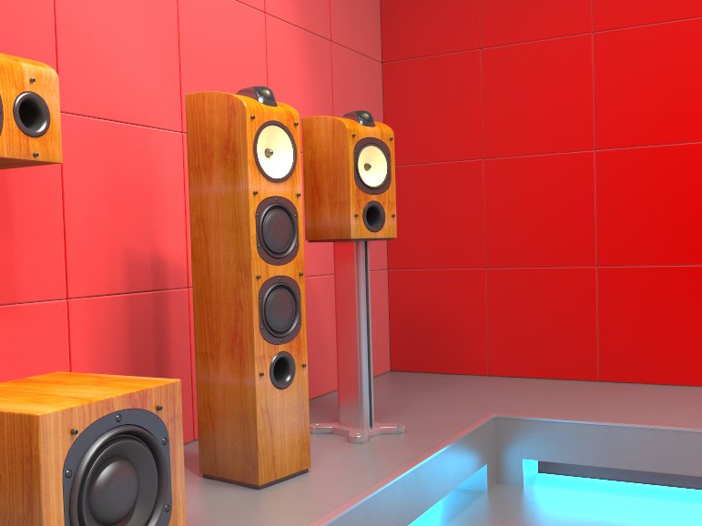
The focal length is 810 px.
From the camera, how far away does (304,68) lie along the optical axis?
3.28 metres

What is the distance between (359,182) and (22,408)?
4.56 ft

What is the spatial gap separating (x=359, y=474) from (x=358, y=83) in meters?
2.06

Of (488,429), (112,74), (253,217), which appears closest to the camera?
(253,217)

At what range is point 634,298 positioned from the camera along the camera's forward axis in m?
3.40

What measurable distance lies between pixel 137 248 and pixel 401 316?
1.76 meters

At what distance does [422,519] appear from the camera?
100.0 inches

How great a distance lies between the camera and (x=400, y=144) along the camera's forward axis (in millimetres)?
3889

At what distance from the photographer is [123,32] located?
93.9 inches

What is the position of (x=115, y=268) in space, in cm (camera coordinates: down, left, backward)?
(1, 68, -234)

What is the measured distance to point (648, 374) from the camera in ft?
11.1

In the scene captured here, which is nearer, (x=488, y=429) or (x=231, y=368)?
(x=231, y=368)

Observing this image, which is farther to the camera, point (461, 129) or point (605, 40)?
point (461, 129)

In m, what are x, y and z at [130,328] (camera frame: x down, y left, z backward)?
(0.19, 0.65, -2.39)

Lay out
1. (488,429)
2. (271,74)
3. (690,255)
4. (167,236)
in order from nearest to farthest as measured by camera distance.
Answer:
(167,236) → (488,429) → (271,74) → (690,255)

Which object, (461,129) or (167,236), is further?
(461,129)

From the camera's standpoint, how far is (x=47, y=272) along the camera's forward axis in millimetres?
2123

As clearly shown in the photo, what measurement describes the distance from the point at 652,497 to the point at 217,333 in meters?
1.58

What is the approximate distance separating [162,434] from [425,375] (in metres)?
2.32

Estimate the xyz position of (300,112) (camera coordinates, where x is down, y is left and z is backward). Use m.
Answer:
(-0.60, 0.20, -3.25)

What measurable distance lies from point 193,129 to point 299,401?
78cm

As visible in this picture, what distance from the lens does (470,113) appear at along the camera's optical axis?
12.2 ft

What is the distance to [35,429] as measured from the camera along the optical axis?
1337 millimetres
